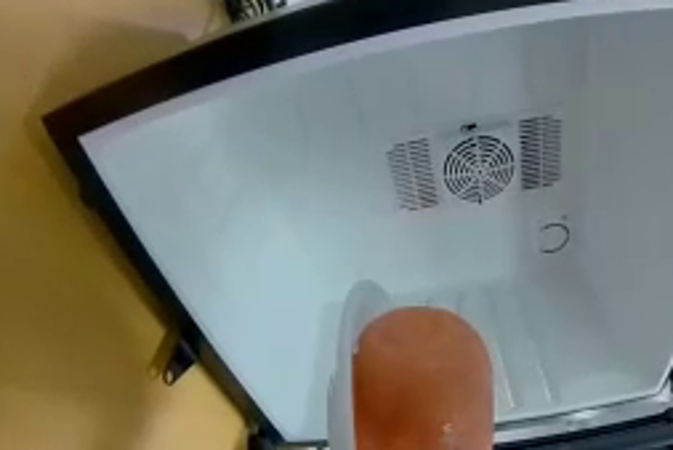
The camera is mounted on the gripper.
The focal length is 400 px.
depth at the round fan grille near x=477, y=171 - 44 centimetres
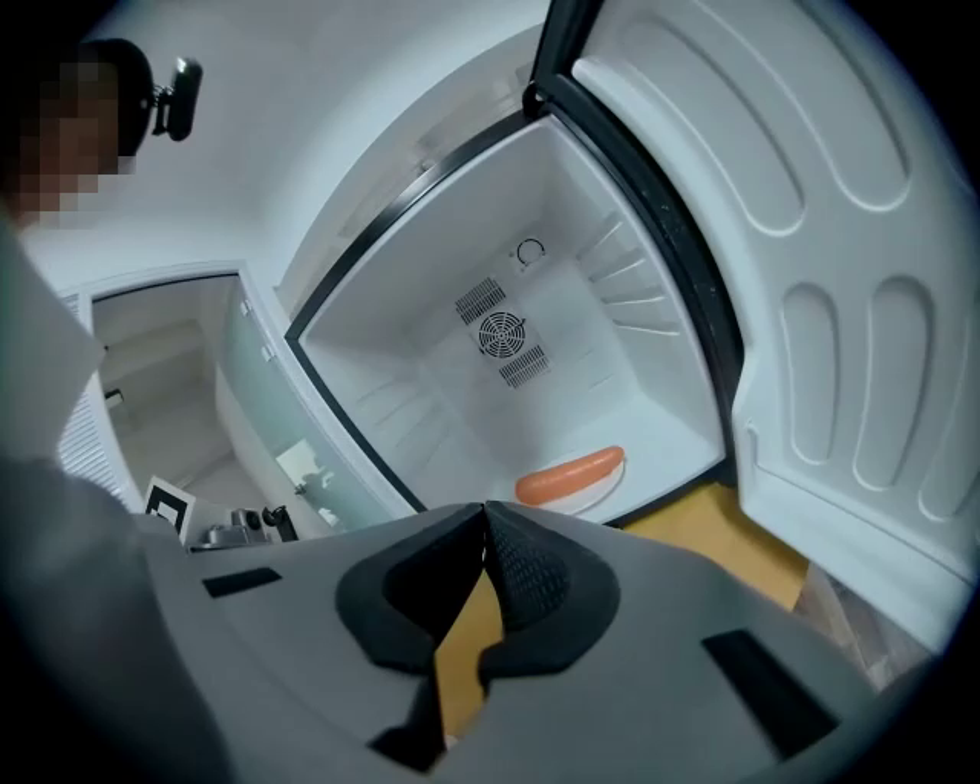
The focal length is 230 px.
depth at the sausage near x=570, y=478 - 32 centimetres
